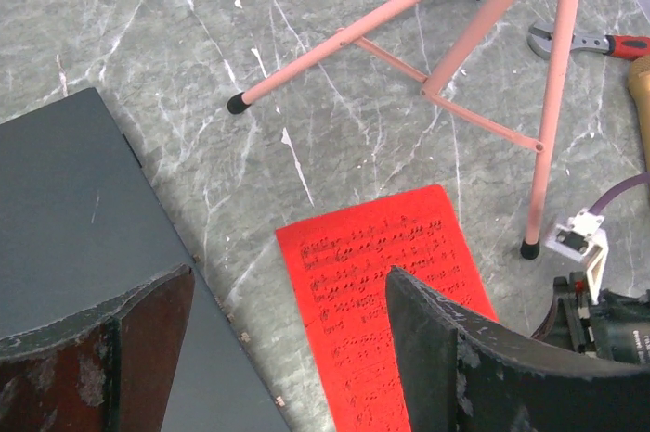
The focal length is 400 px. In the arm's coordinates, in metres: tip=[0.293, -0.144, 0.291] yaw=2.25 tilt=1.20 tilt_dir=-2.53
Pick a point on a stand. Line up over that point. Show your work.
Stand: pixel (350, 34)
Where the gripper would land: (253, 322)
Gap right in the picture ≈ 0.067 m
Gap up in the picture ≈ 0.242 m
Picture right, in the arm's axes = (cos(yaw), sin(yaw)) = (cos(2.25), sin(2.25)) = (-0.628, 0.778)
Picture up, in the arm's axes = (-sin(yaw), cos(yaw)) = (-0.778, -0.628)
Move = gap right × picture right + gap up × picture up = 0.067 × (-0.628, 0.778) + 0.242 × (-0.778, -0.628) = (-0.230, -0.100) m
Goal = tip + move = (0.293, -0.144) + (-0.230, -0.100) = (0.063, -0.244) m
Length of the move = √((-0.230)² + (-0.100)²) = 0.251 m
Already lined up (within 0.02 m)? 0.251 ≥ 0.02, so no
